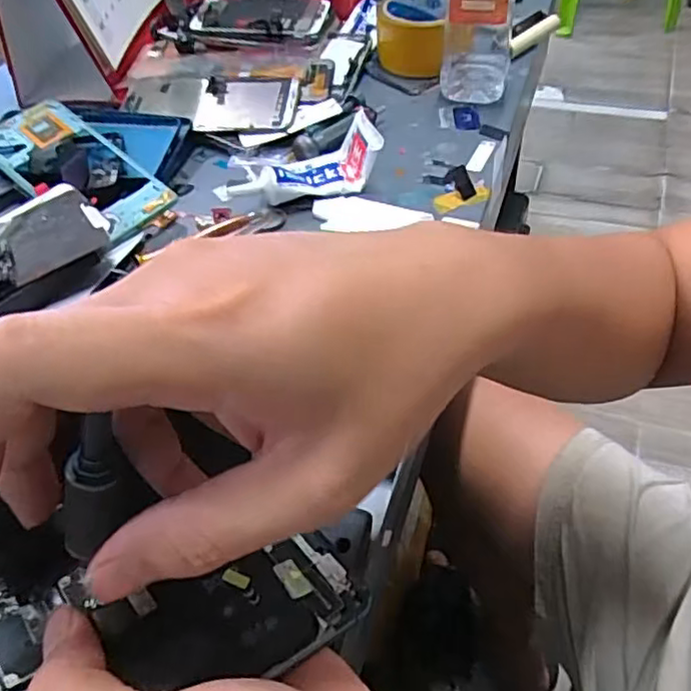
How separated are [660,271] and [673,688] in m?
0.225

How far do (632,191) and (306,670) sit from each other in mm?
1680

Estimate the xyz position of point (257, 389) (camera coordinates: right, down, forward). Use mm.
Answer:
(-21, 11, 156)

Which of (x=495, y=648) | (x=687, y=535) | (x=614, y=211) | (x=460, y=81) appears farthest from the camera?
(x=614, y=211)

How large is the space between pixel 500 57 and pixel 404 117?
11.0cm

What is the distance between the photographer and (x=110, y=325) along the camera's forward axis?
0.146 metres

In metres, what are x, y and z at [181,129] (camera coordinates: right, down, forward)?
(-0.139, -0.183, 0.543)

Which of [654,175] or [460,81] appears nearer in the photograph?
[460,81]

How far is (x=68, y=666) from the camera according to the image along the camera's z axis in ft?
0.607

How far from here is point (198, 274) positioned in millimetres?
163

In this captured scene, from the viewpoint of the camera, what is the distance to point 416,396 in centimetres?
17.9

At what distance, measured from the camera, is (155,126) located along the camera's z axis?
0.541 m

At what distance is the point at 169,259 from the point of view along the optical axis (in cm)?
16.7

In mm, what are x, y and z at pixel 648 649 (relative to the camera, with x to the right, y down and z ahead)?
(233, 234, 493)

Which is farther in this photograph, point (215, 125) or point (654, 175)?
point (654, 175)

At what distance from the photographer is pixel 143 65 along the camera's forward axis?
63.3 cm

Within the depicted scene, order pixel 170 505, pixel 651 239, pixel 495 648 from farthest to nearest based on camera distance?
pixel 495 648
pixel 651 239
pixel 170 505

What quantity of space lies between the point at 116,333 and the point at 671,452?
1144mm

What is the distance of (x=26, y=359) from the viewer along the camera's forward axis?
0.461ft

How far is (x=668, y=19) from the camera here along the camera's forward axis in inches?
84.17

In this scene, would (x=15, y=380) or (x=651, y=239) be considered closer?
(x=15, y=380)

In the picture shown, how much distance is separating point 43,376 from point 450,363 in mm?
107

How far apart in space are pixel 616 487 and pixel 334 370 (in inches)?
18.01
